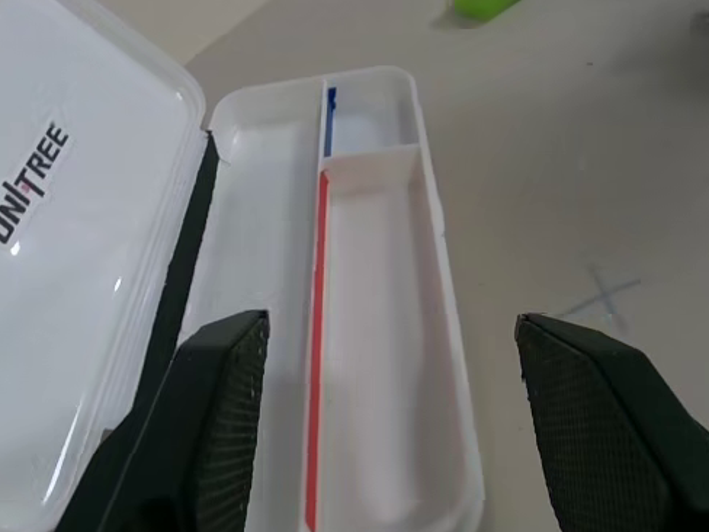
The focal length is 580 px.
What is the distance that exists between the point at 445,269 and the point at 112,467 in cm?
12.4

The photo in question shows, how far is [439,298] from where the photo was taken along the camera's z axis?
6.75 inches

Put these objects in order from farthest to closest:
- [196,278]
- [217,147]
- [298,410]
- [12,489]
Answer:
[217,147]
[196,278]
[298,410]
[12,489]

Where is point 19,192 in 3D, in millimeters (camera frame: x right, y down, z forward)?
(-87, -19, 149)

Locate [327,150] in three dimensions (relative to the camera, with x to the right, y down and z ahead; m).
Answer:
(-0.011, -0.045, 0.227)

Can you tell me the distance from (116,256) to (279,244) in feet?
0.182

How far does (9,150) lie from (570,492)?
156mm

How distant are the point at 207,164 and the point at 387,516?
151mm

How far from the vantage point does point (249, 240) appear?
8.04 inches

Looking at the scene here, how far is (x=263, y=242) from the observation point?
0.664 ft

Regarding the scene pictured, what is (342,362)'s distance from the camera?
164mm

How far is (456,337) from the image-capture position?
6.19 inches

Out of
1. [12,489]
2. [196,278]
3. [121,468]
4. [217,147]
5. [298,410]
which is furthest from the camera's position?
[217,147]

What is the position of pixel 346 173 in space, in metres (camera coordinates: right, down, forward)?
(-0.003, -0.033, 0.210)

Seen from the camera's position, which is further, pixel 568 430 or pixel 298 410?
pixel 298 410

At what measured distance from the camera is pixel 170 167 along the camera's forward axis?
0.200m

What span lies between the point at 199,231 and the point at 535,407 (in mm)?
142

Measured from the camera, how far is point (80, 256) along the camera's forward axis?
0.155 metres

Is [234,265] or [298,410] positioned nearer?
[298,410]

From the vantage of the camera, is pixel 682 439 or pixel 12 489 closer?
pixel 682 439

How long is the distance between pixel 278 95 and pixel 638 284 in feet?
0.538

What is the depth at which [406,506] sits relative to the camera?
133 millimetres

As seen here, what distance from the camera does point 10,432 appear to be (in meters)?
0.125
